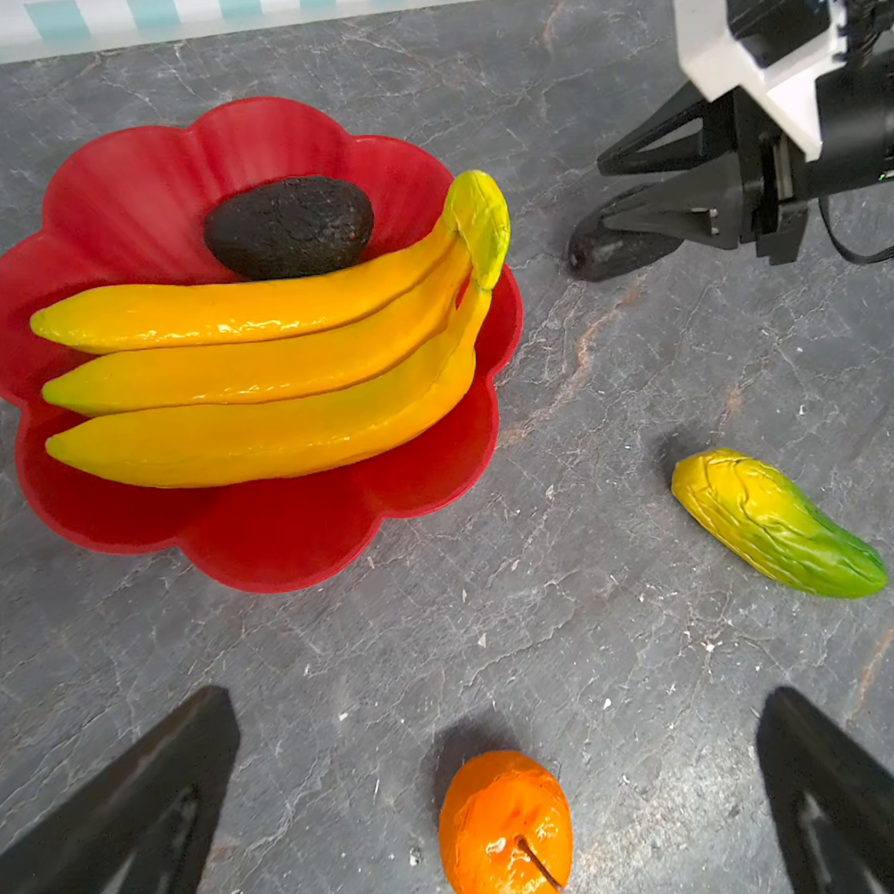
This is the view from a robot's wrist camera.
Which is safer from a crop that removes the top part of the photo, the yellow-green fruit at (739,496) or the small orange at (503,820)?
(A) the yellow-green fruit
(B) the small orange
B
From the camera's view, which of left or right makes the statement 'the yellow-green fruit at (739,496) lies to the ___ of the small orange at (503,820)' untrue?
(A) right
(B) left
B
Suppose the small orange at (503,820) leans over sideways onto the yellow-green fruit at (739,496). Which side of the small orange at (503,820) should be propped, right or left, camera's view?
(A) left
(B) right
B
